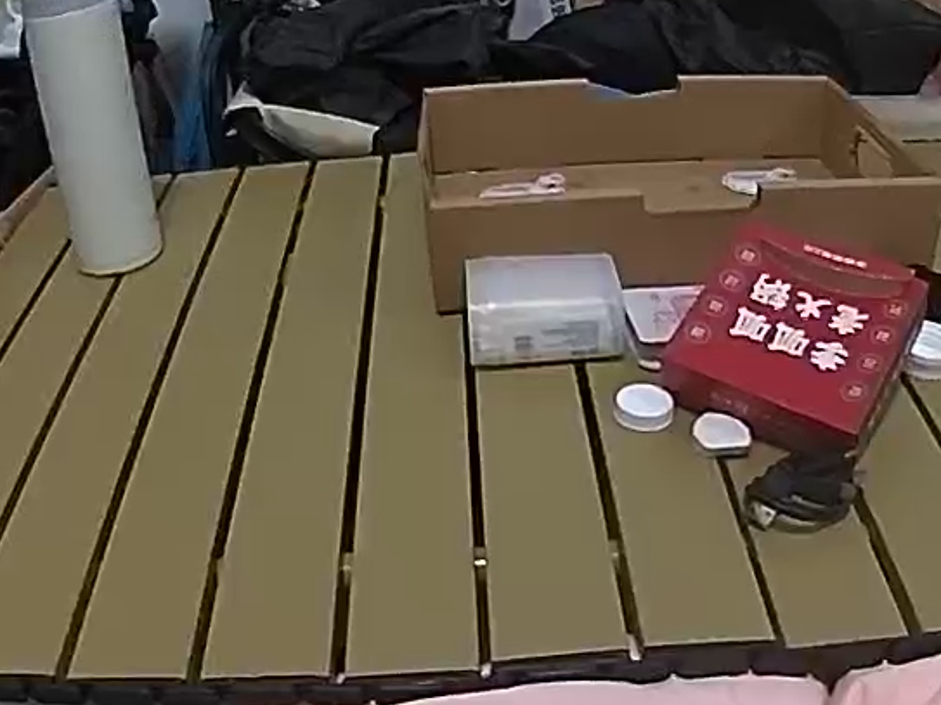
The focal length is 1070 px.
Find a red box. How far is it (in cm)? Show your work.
Position in the image: (792, 336)
Opposite edges: (695, 301), (898, 377)
Span in pixels = √((898 − 695)² + (377 − 301)²) = 217 px
Actual span ≈ 10.7 cm
Depth = focal length × actual span / span in pixels = 1070 × 10.7 / 217 = 52.8 cm
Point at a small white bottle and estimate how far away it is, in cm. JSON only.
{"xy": [71, 7], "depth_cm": 57.3}
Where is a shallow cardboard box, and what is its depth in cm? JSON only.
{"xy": [697, 134], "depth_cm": 76.7}
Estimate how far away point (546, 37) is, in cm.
105.8
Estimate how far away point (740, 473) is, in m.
0.490
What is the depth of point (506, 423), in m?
0.526
